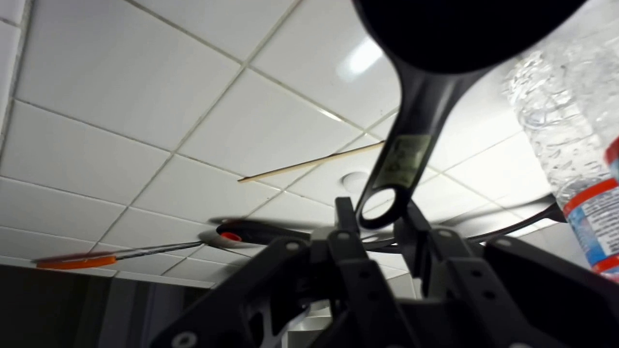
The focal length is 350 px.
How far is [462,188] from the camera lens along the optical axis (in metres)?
0.387

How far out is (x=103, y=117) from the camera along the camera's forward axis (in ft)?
0.826

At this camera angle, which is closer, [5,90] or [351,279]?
[351,279]

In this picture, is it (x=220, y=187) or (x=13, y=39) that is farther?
(x=220, y=187)

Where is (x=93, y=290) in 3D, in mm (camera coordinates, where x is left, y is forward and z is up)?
(1129, 1834, -590)

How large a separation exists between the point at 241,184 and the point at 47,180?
168mm

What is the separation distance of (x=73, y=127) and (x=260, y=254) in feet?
0.723

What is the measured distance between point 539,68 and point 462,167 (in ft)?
0.445

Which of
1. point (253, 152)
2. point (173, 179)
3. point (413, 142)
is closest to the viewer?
point (413, 142)

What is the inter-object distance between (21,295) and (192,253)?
1715mm

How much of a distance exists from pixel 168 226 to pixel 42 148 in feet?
0.530

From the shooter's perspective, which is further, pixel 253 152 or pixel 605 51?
pixel 253 152

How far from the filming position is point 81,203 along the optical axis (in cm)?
34.9

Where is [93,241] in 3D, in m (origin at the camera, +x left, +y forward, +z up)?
(0.266, 0.431, -0.079)

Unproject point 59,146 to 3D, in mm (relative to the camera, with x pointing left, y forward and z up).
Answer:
(195, 275, 23)

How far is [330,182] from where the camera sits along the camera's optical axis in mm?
356

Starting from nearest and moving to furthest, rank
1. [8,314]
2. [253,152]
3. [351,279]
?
[351,279] < [253,152] < [8,314]

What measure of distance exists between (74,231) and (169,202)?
5.32 inches

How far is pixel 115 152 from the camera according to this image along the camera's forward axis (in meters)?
0.288

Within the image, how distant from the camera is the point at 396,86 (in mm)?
248

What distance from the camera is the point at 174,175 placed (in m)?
0.323

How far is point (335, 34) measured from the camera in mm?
208

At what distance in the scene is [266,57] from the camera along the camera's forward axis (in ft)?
0.717
